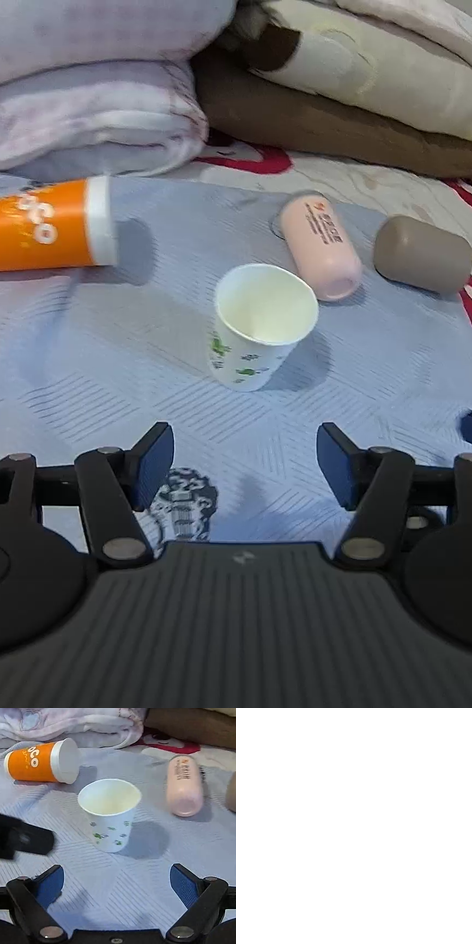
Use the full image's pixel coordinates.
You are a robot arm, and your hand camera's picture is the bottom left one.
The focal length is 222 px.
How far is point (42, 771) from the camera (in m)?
0.36
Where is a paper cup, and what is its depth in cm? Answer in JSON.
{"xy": [109, 814], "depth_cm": 23.9}
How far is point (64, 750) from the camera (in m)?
0.36
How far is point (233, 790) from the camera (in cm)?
33.1
